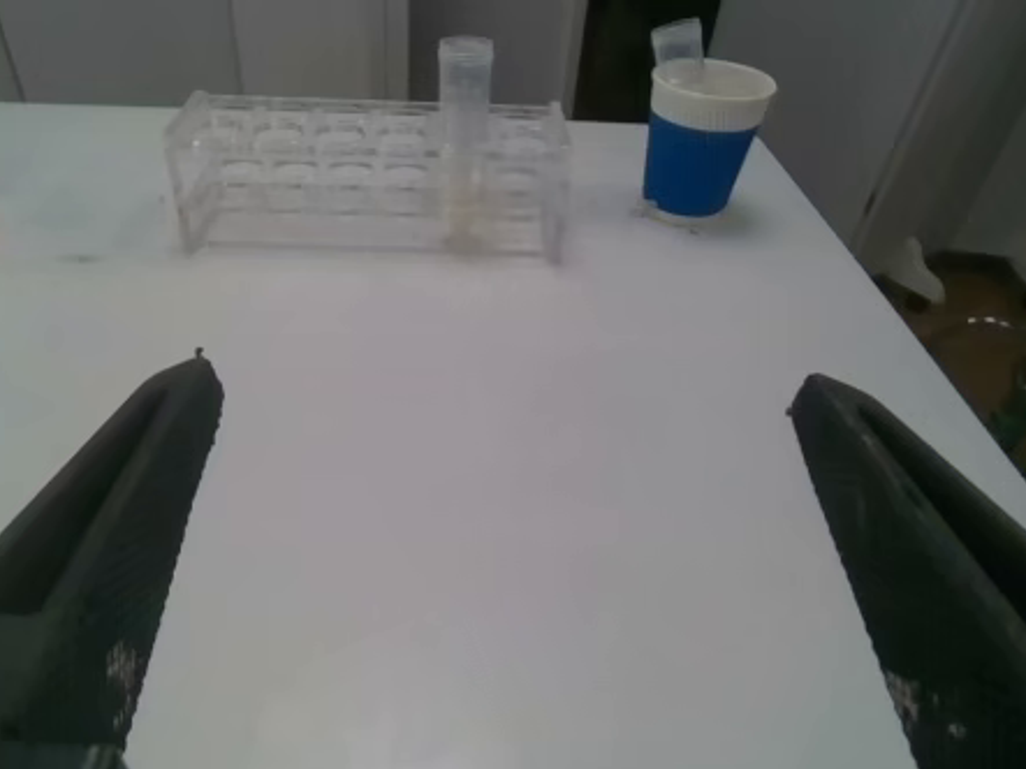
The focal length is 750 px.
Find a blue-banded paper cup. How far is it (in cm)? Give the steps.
Pixel: (709, 107)
Endpoints: (702, 216), (716, 62)
Apparent size = sqrt((716 - 702)**2 + (216 - 62)**2) = 155 px
Physical size ~ 10.4 cm
Depth = focal length * physical size / apparent size = 750 * 10.4 / 155 = 50.3 cm
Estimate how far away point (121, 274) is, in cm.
45.4
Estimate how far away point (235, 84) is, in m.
1.33
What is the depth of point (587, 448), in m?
0.35
